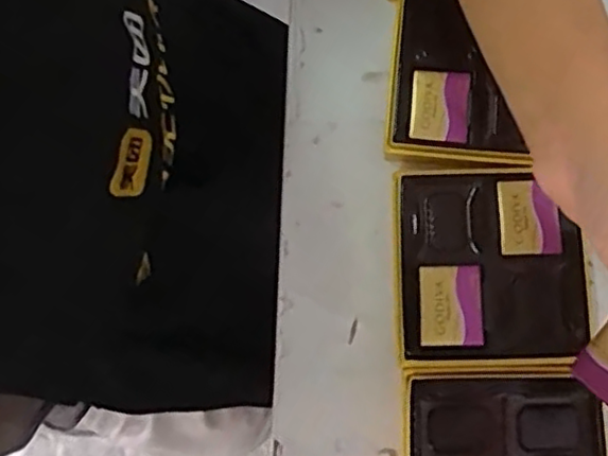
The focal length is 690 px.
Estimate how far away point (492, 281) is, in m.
0.35
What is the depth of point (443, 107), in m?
0.37
